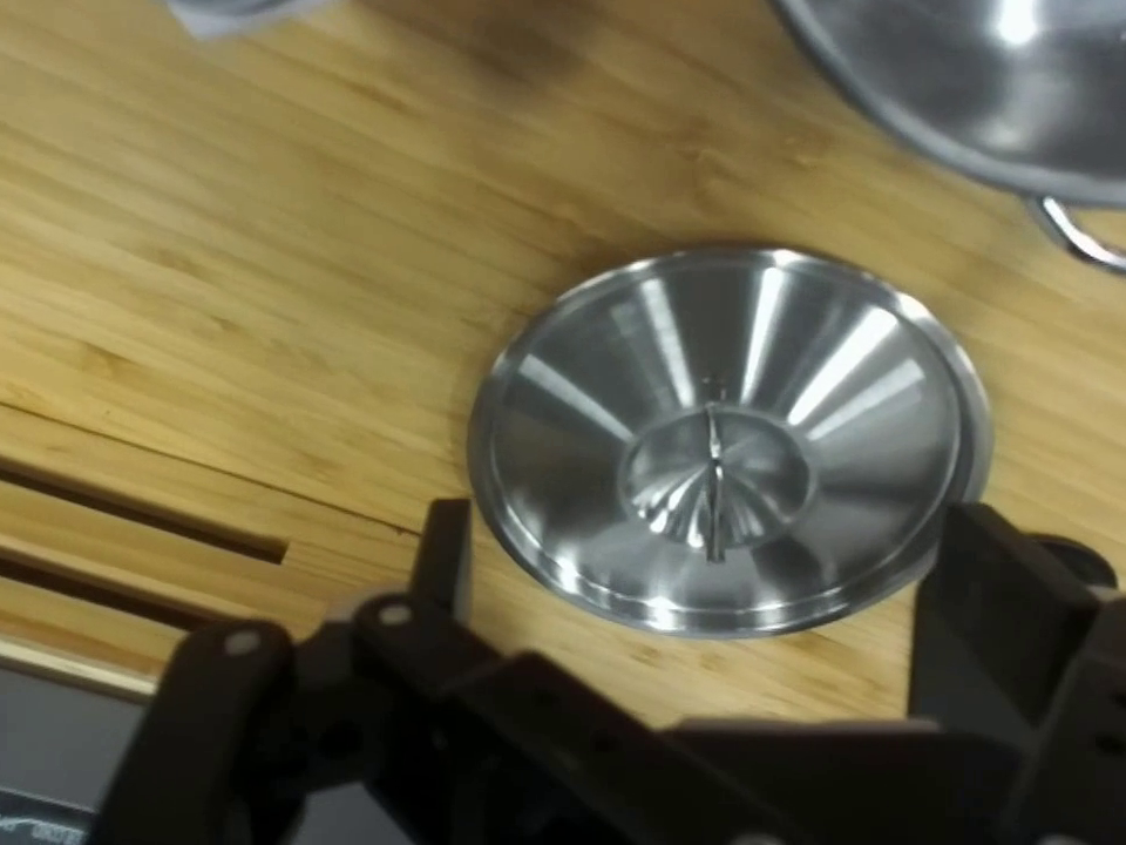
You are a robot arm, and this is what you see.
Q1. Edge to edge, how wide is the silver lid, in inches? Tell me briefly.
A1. For the silver lid, the width is 4.8 inches.

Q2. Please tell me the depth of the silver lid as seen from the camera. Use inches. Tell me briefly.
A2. Looking through the camera, the silver lid is about 8.0 inches away.

